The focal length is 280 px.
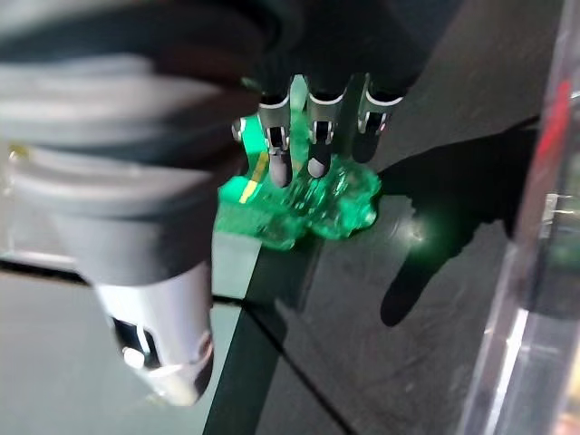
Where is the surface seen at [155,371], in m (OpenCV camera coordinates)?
(-0.033, 0.038, 0.079)

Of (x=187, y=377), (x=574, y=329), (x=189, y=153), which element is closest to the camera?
(x=189, y=153)

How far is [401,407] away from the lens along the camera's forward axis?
0.19 m

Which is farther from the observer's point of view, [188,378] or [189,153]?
[188,378]

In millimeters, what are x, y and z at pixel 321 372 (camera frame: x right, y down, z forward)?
(39, 123, 250)

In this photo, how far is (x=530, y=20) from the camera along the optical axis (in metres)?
0.18

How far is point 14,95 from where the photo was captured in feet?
0.14

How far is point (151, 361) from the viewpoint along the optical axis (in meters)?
0.08

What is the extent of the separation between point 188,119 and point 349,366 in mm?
233

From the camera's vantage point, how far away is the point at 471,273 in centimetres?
17.7

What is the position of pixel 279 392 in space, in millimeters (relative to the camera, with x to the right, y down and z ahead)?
(3, 160, 284)

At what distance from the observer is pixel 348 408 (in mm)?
222

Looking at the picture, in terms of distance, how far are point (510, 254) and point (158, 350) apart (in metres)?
0.19

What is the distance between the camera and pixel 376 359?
0.697 feet

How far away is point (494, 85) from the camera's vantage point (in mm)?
191

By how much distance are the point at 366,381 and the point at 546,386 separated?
0.347ft

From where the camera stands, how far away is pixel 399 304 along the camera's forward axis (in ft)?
0.68

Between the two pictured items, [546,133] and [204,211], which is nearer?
[204,211]

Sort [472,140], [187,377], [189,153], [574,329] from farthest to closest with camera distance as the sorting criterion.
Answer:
[472,140] → [574,329] → [187,377] → [189,153]

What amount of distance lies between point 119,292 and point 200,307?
0.02 metres

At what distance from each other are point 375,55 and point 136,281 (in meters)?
0.08

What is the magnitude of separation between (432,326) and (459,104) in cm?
15.8

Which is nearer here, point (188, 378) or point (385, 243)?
point (188, 378)
